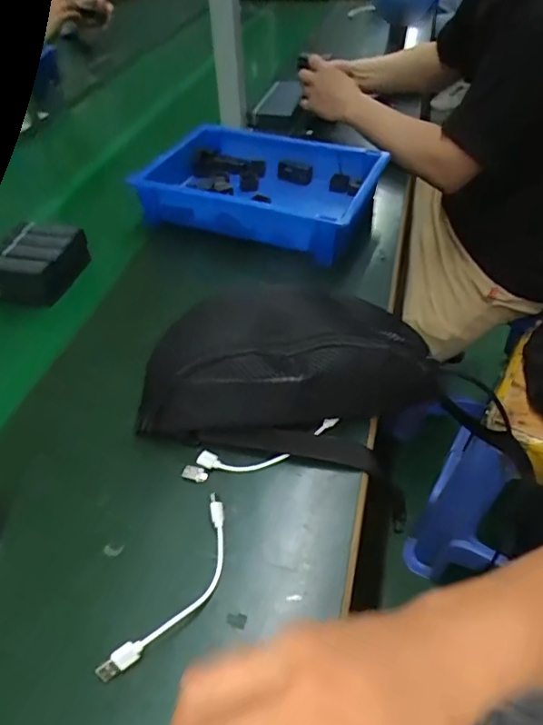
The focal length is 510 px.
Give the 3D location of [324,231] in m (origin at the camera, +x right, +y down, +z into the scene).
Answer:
(0.064, -0.157, 0.615)

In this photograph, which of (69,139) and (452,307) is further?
(69,139)

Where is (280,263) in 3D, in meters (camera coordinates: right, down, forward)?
(0.010, -0.119, 0.620)

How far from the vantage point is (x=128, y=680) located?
333 millimetres

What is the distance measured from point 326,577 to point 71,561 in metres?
0.197

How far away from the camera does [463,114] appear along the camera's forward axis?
2.204 feet

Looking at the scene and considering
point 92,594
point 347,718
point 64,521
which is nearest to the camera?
point 347,718

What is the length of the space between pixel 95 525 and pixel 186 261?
13.25 inches

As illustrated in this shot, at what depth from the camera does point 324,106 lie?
876 millimetres

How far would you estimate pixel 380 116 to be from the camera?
0.821 metres

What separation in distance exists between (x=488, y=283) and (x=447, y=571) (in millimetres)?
564

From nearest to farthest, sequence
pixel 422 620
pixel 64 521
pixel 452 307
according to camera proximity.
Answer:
pixel 422 620 < pixel 64 521 < pixel 452 307

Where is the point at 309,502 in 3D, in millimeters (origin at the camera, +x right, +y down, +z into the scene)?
(31, 117, 427)

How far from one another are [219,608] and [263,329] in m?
0.226

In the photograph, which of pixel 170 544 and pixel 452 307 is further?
pixel 452 307

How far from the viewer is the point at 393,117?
2.618 ft

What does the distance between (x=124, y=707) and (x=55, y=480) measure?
0.217 m

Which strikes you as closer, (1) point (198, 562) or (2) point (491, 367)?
(1) point (198, 562)

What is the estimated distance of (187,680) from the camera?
9.84 inches

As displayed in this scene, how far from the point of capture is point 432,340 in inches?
38.04

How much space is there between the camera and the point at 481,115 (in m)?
0.655

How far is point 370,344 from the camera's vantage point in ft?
1.477

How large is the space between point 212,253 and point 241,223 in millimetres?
57
